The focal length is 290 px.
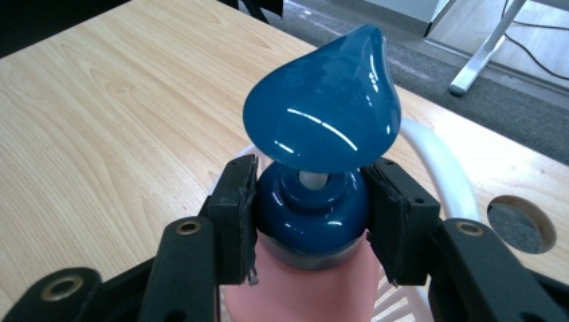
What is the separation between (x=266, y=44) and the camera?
37.1cm

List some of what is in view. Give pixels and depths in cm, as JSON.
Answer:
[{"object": "pink bottle", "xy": [302, 293], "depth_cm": 8.4}, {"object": "dark blue collar", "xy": [312, 207], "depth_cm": 7.2}]

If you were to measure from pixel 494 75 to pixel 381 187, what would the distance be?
1.513 metres

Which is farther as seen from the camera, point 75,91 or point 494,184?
point 75,91

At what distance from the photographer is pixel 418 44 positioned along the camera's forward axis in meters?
1.382

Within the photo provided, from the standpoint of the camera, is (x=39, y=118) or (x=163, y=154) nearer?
(x=163, y=154)

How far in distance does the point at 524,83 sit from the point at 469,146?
1302 mm

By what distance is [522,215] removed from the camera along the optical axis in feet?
0.812

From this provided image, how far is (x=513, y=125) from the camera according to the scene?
1097mm

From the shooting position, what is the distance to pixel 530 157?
269 millimetres

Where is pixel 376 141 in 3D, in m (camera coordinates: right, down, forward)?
(0.020, -0.004, 0.062)

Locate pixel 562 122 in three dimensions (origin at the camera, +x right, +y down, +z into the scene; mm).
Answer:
(1063, -144, 1106)

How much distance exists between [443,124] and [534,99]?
1.241m

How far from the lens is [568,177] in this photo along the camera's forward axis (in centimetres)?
25.7

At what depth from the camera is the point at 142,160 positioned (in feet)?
0.886

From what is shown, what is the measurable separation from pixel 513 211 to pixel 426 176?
0.077 meters

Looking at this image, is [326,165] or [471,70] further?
[471,70]

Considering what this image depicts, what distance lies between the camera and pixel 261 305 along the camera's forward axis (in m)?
0.090
